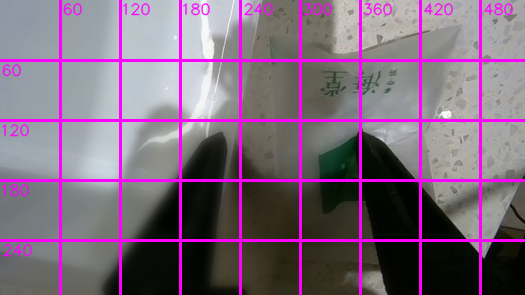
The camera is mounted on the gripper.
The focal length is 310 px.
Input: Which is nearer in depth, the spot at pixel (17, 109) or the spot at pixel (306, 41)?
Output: The spot at pixel (306, 41), I think.
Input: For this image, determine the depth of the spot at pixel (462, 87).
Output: Depth: 12.3 centimeters.
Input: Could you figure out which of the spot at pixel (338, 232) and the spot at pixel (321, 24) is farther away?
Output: The spot at pixel (338, 232) is further away.
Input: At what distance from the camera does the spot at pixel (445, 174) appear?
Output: Roughly 13.1 centimeters from the viewpoint.
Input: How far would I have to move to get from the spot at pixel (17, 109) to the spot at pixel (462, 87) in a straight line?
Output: About 31.0 centimeters apart.
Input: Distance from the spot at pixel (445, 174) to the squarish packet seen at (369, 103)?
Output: It's about 4.9 centimeters.
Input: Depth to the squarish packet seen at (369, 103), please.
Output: About 11.9 centimeters.
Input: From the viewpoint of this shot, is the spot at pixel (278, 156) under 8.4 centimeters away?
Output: no
